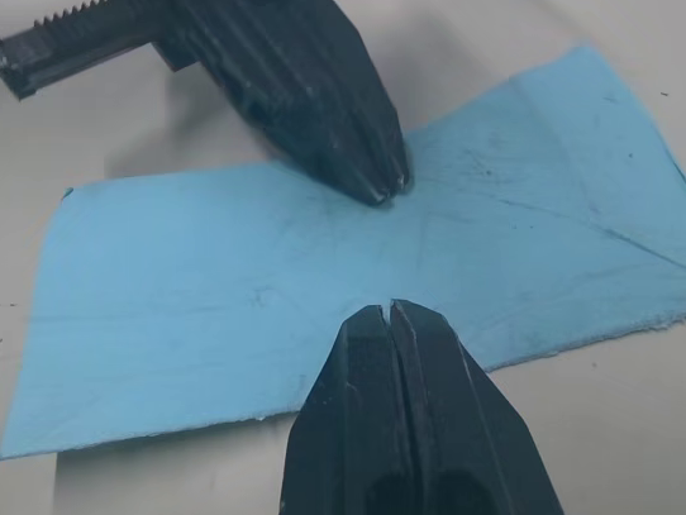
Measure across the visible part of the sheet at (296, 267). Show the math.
Physical size ≈ 15.1 cm
Edge pixels: (26, 333), (682, 175)
Apparent size = sqrt((682 - 26)^2 + (333 - 175)^2) = 675 px
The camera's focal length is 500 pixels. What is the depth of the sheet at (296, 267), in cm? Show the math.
Depth = focal length * physical size / apparent size = 500 * 15.1 / 675 = 11.2 cm
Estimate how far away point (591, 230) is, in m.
0.107
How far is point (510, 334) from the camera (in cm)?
9.8
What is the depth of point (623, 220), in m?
0.107
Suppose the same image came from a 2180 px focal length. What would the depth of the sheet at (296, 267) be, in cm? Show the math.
Depth = focal length * physical size / apparent size = 2180 * 15.1 / 675 = 48.8 cm
